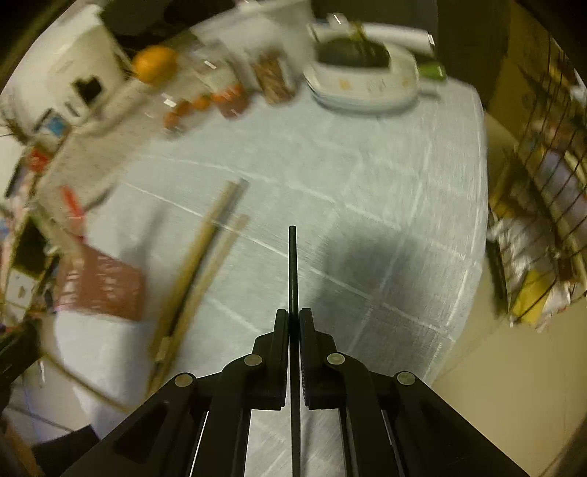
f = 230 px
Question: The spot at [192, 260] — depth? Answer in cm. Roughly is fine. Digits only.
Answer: 23

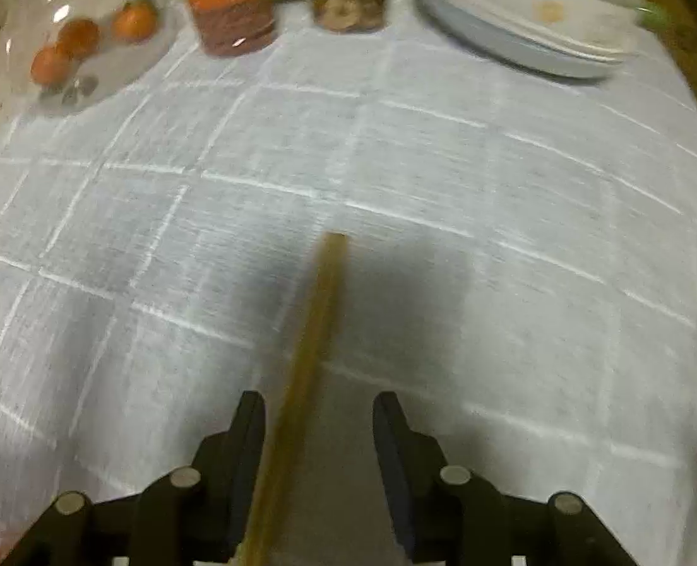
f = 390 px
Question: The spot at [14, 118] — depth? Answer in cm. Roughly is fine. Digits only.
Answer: 22

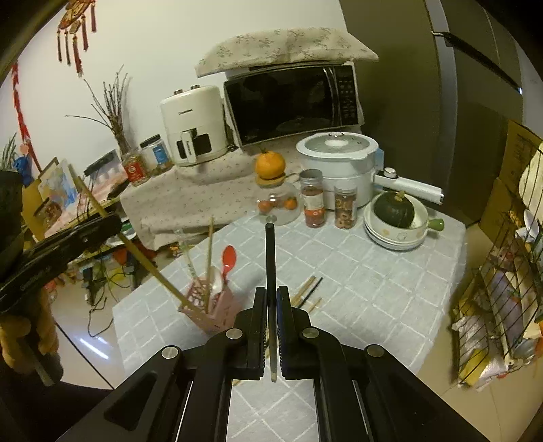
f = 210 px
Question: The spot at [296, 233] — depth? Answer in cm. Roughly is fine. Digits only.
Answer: 55

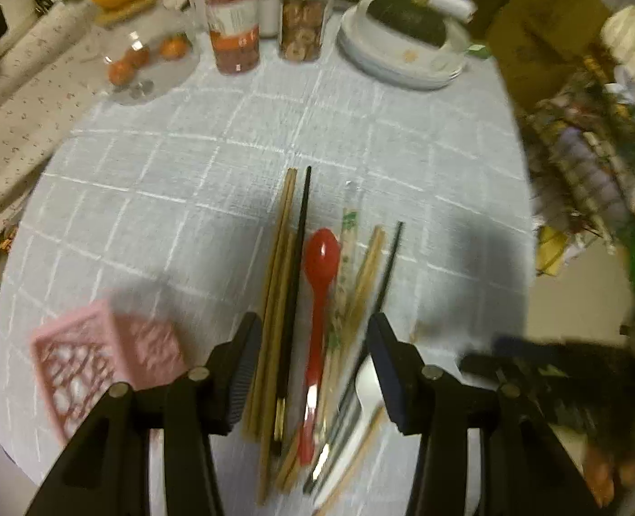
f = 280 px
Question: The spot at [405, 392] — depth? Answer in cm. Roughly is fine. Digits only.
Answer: 7

